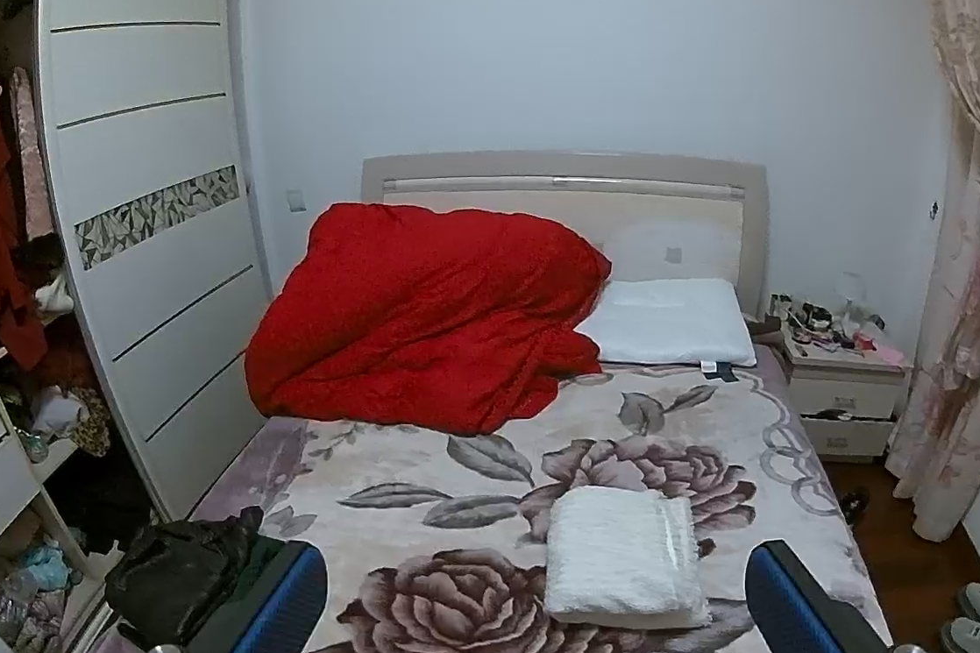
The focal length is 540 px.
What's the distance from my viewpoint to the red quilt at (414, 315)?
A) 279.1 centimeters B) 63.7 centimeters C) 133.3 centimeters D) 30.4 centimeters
C
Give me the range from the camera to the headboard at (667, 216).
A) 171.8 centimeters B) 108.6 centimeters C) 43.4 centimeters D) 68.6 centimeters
A
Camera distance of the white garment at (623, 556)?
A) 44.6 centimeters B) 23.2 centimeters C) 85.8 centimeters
C
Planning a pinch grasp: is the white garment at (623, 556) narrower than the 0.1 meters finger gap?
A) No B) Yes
A
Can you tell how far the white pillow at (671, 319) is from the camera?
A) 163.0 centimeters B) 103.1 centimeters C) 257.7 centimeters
A
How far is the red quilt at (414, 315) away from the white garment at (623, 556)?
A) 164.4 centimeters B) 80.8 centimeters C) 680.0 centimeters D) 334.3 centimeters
B
